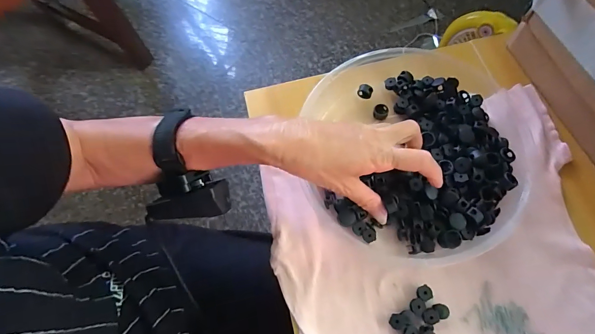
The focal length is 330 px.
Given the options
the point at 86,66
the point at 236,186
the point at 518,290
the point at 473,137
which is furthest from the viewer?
the point at 86,66

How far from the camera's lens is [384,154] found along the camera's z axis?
0.275 meters

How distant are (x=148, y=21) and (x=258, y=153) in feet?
3.697

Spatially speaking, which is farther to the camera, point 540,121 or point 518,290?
point 540,121

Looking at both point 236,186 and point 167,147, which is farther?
point 236,186

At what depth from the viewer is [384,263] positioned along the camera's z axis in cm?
31.2

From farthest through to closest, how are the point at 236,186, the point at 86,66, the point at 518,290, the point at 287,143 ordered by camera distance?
the point at 86,66 > the point at 236,186 > the point at 518,290 > the point at 287,143

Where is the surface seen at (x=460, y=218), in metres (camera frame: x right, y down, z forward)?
(0.156, 0.050, 0.301)

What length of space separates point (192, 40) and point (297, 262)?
103.9 centimetres

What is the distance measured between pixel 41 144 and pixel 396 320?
330 mm

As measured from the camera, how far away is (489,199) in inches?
12.16

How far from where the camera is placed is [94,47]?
1.145 metres

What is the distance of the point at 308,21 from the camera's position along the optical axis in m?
1.137

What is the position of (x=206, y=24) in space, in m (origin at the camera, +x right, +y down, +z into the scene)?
(-0.307, -0.490, 1.170)

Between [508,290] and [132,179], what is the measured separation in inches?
14.78

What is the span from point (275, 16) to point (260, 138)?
100.8cm

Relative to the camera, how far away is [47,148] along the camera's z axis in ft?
0.925

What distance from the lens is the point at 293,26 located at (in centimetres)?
113.7

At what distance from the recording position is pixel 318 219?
0.328 meters

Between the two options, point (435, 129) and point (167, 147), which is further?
point (435, 129)

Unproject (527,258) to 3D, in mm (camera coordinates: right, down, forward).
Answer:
(226, 90, 302)

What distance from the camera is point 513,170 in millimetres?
316

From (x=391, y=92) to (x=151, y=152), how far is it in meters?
0.268
